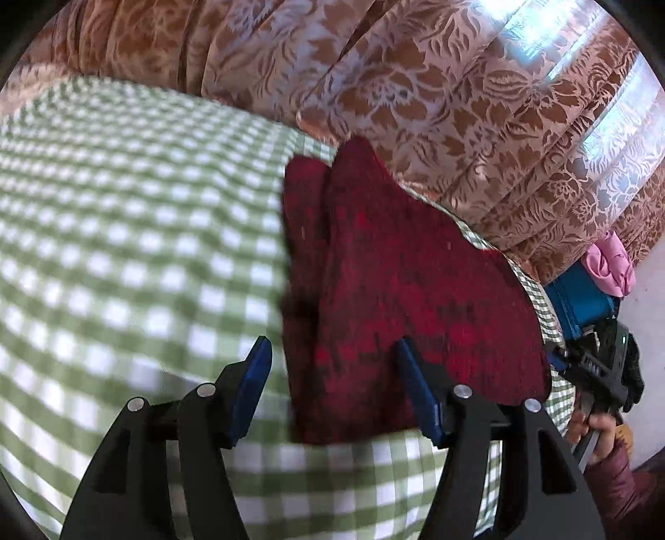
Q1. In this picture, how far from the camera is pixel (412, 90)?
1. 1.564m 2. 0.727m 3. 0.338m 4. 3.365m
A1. 3

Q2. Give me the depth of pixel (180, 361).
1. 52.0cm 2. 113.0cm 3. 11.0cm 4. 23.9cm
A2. 3

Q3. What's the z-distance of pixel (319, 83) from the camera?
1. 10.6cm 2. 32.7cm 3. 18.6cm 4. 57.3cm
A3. 2

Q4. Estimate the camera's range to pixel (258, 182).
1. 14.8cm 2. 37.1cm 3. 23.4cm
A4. 3

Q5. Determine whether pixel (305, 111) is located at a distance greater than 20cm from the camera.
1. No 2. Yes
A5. 2

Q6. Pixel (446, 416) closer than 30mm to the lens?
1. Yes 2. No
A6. 2

